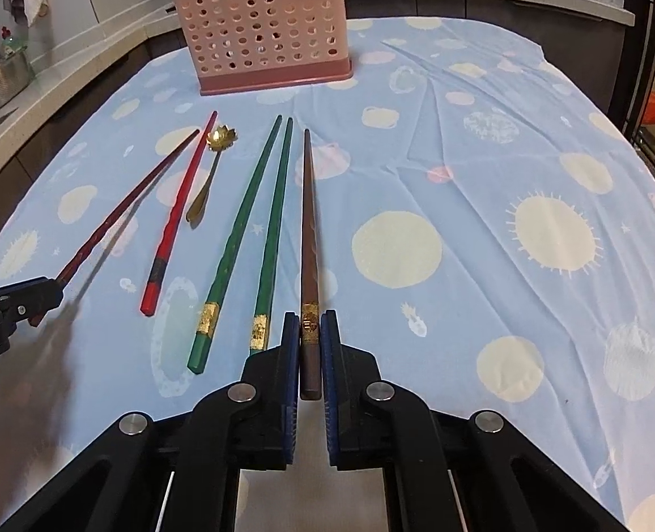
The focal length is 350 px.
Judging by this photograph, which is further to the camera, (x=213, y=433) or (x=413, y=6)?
(x=413, y=6)

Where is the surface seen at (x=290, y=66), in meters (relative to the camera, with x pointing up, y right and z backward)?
(0.215, -0.039, -0.336)

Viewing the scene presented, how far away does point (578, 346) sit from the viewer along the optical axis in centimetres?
14.4

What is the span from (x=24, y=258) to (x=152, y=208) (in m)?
0.150

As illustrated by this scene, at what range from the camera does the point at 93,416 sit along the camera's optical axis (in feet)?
0.488

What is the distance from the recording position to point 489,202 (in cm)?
21.1

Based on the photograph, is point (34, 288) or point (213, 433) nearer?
point (213, 433)

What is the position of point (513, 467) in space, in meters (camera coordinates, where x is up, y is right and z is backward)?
(-0.041, 0.038, -0.056)

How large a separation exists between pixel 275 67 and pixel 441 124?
0.193 meters

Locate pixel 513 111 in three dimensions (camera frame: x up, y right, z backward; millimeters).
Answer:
(142, 178, -276)

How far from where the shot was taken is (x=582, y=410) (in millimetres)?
125

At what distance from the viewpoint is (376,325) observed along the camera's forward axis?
17.1 centimetres

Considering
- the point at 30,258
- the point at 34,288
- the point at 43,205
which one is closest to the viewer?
the point at 34,288

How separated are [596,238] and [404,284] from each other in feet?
0.458

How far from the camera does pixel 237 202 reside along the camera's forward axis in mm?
237

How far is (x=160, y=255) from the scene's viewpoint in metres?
0.212

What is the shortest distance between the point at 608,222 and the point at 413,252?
0.493 ft

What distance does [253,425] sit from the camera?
0.072m

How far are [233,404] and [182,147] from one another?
0.284 m

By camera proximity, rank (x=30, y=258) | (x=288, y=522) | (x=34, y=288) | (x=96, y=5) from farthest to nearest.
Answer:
(x=96, y=5), (x=30, y=258), (x=34, y=288), (x=288, y=522)

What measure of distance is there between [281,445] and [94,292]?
20.3 centimetres

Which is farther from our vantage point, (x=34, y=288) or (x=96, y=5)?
(x=96, y=5)

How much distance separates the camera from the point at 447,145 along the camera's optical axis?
250 mm
